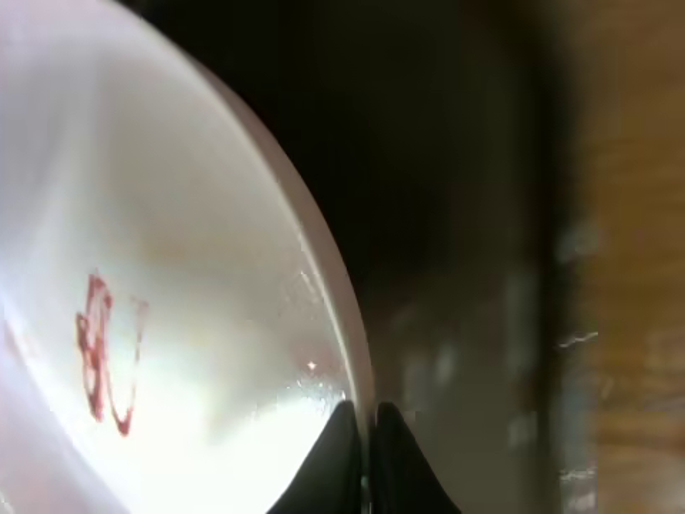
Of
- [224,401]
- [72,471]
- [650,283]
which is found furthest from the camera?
[72,471]

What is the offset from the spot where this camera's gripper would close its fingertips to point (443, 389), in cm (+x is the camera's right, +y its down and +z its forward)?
(2.4, 0.3, 3.6)

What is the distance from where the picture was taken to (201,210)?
0.119 meters

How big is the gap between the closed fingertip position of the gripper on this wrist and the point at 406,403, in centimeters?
4.5

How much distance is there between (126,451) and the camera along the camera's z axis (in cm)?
14.5

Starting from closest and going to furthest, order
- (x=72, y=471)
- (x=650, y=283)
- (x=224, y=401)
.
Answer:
(x=650, y=283), (x=224, y=401), (x=72, y=471)

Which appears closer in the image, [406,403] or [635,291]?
[635,291]

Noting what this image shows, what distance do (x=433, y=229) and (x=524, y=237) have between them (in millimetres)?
23

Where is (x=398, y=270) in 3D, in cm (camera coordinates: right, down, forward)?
(1.6, 0.4, 12.9)

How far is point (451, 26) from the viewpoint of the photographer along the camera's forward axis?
0.360 feet

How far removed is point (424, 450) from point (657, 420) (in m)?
0.062

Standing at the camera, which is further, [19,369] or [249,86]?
[19,369]

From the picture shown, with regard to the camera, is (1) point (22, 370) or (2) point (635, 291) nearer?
(2) point (635, 291)

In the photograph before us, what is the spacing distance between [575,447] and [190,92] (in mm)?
133

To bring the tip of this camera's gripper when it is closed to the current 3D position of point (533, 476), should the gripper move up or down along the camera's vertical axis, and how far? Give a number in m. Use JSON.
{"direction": "down", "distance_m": 0.026}

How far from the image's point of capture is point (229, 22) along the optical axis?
0.445 ft

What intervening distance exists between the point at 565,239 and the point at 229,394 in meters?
0.094

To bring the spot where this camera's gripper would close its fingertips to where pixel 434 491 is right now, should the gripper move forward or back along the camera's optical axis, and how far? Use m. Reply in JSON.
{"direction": "back", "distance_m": 0.036}

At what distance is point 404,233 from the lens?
126mm

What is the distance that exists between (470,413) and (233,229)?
82 mm

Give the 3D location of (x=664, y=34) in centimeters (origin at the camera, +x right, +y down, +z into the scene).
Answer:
(6.8, -4.7, 9.3)

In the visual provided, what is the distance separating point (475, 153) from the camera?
0.372 feet

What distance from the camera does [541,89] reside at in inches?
4.13

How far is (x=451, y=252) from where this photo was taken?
121mm

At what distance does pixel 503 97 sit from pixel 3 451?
0.623 ft

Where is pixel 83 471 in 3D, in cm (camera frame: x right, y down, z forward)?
(-8.4, 7.0, 15.4)

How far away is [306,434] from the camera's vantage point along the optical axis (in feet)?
0.378
